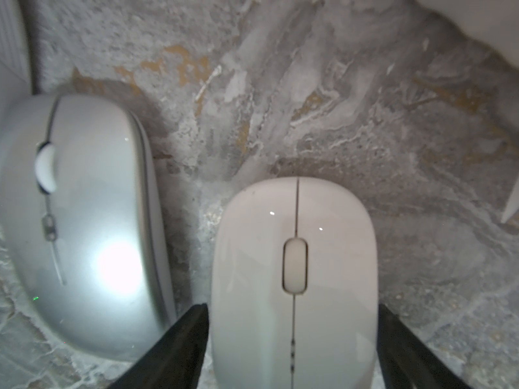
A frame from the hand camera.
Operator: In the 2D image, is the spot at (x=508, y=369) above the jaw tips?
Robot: no
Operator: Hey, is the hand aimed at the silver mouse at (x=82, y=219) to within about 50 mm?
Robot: no
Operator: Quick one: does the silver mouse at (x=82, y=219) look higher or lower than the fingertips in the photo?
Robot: higher
